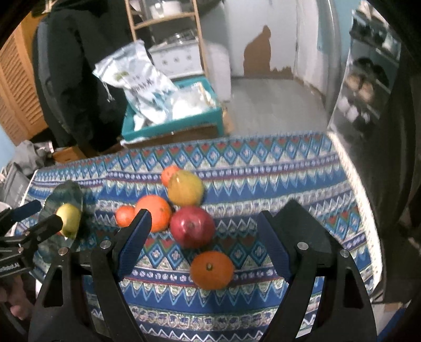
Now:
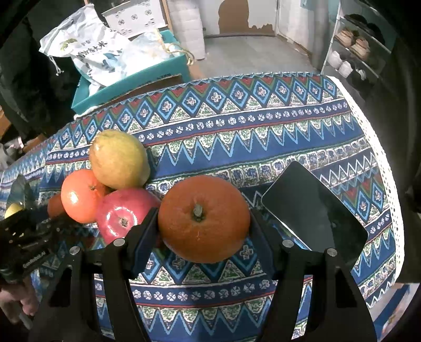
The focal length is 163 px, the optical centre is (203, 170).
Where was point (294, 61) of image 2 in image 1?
[309, 106]
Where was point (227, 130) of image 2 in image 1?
[252, 176]
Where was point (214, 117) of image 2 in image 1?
[244, 167]
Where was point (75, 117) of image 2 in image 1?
[123, 143]
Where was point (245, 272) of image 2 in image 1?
[258, 263]
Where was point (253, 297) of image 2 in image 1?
[262, 280]
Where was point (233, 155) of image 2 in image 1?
[255, 192]
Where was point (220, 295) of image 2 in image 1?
[241, 278]
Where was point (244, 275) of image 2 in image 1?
[257, 265]
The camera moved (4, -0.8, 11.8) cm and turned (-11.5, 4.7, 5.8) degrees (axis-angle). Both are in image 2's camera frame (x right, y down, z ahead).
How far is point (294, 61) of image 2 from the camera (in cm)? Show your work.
Match in image 1: (309, 106)
Lens distortion: too large to triangulate
Estimated depth: about 86.8 cm
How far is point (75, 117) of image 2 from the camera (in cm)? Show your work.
Match in image 1: (123, 143)
Lens distortion: too large to triangulate
Estimated depth: about 35.6 cm
